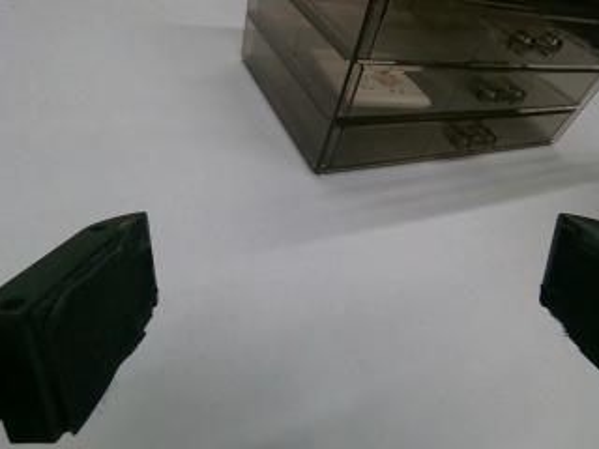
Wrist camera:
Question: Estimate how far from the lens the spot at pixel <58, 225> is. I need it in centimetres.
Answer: about 17.7 cm

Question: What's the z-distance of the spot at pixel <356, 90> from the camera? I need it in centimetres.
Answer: about 20.1 cm

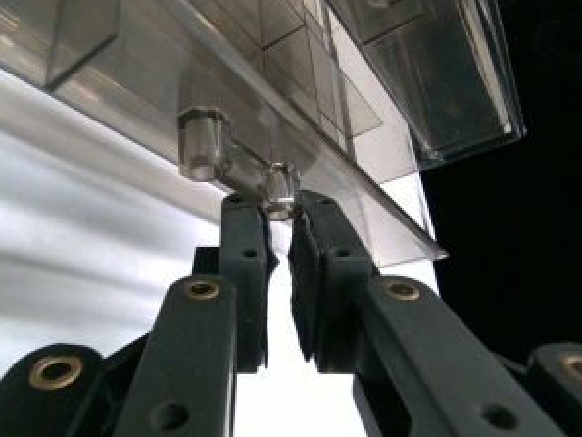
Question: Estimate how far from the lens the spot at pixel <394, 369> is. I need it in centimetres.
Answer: about 6.3 cm

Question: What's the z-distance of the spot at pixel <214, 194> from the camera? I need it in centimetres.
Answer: about 16.6 cm

